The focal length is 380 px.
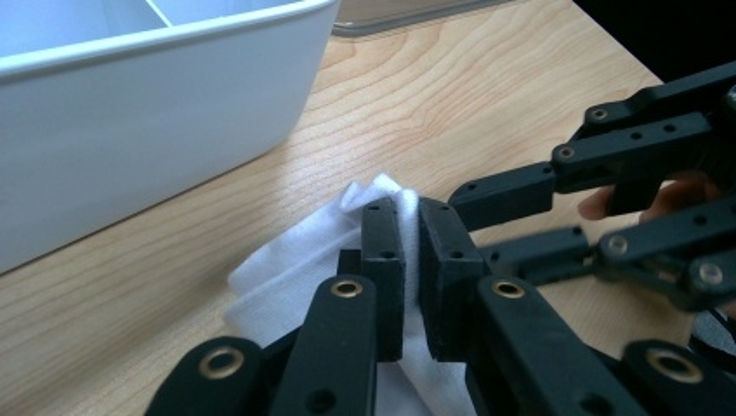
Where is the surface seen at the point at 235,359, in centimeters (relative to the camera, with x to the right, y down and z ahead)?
(-2.0, 2.3, 5.7)

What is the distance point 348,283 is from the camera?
73mm

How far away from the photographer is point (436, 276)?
0.264ft

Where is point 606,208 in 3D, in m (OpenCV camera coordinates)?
(0.130, 0.000, 0.205)

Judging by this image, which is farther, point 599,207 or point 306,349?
point 599,207

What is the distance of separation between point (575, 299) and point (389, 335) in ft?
0.749

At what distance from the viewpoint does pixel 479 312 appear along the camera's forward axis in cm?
6.8

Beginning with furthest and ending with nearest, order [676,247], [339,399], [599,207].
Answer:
[599,207], [676,247], [339,399]

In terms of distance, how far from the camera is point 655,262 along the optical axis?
143 millimetres

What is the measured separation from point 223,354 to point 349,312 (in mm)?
21

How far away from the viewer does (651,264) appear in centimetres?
14.4

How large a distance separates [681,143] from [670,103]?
2.7cm

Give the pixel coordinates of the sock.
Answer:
(295, 260)

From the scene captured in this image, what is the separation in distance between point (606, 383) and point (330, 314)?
0.041 metres

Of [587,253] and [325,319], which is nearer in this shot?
[325,319]

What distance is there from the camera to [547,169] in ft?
0.601

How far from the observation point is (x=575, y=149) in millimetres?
175

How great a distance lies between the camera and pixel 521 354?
0.054 m
